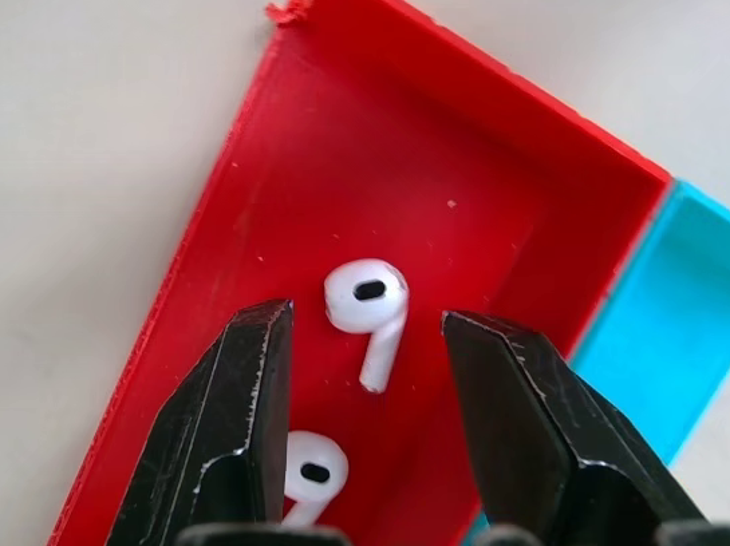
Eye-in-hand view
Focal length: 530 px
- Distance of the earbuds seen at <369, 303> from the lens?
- 0.112m
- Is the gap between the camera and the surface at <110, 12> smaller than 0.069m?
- no
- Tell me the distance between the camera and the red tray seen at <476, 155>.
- 0.117m
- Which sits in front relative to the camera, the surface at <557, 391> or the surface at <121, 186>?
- the surface at <557, 391>
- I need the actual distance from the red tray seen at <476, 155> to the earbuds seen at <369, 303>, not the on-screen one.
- 0.040m
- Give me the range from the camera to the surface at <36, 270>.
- 0.105m
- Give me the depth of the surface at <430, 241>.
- 0.119m
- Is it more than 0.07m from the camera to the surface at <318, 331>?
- yes
